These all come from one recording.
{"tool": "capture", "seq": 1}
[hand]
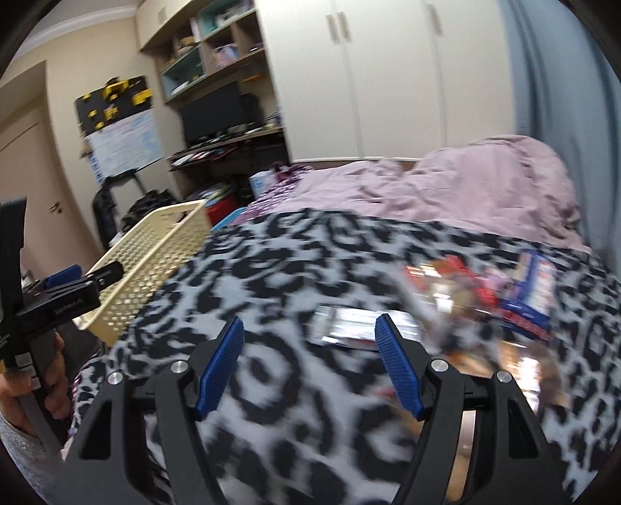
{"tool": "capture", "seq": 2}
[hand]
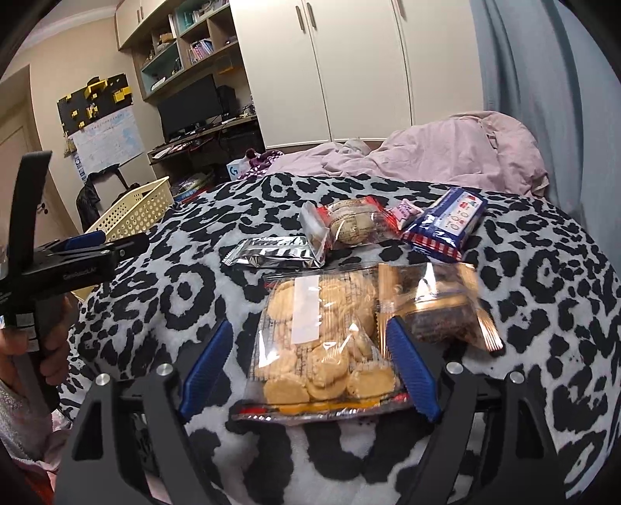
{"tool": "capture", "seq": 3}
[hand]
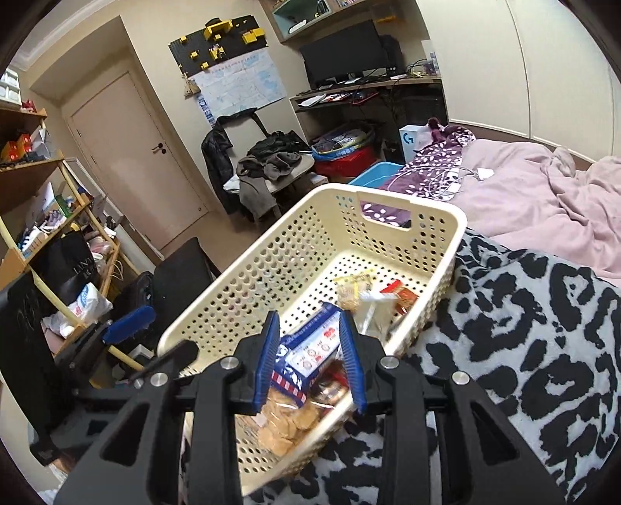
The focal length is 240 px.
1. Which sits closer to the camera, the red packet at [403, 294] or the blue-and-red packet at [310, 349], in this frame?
blue-and-red packet
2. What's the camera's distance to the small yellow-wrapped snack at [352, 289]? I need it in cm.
26.8
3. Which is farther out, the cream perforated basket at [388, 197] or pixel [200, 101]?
pixel [200, 101]
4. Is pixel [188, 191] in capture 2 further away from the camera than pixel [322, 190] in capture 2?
yes
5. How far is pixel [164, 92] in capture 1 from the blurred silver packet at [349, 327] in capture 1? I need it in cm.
274.2
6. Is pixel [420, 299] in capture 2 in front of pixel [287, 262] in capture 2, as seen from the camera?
yes
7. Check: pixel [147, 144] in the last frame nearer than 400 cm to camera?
yes
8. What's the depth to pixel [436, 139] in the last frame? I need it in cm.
94.2
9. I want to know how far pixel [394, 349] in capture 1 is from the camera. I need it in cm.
8.7
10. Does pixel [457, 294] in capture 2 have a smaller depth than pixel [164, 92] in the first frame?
yes
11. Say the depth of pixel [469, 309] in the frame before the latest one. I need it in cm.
10.6
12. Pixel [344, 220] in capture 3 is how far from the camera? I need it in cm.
31.5
